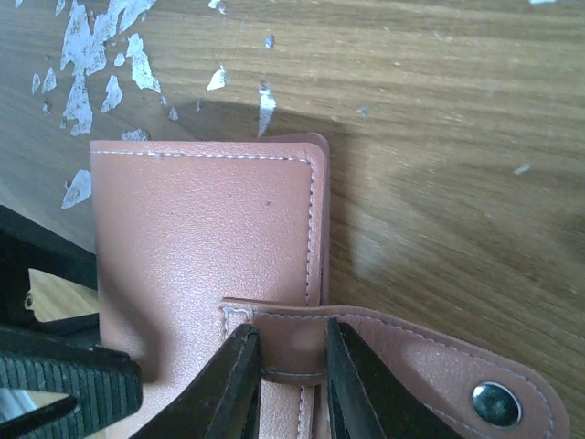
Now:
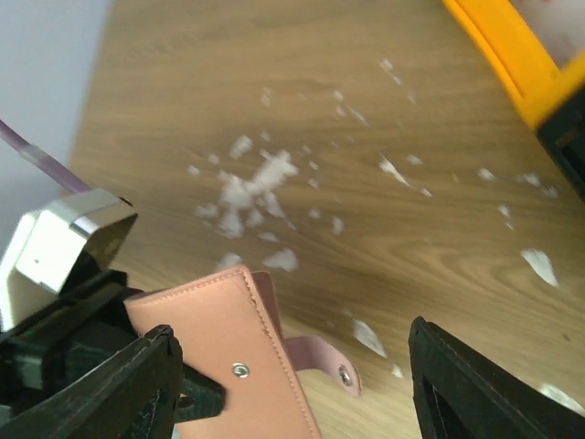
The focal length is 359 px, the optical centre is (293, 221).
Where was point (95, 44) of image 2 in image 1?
out of view
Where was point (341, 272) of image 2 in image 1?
hidden
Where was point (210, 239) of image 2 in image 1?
[52, 138]
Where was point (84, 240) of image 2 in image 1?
out of view
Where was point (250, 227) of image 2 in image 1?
[106, 115]
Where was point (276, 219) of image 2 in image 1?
[146, 98]
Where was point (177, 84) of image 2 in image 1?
out of view
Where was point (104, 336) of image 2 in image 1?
moved
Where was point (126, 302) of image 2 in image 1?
moved
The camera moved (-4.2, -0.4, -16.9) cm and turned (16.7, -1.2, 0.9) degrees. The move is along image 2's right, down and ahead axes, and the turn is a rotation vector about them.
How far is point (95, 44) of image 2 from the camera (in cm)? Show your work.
Match in image 1: out of view, so can't triangulate
Depth ≈ 65.1 cm
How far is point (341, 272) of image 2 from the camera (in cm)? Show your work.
Match in image 1: hidden, so can't triangulate
Depth ≈ 27.6 cm
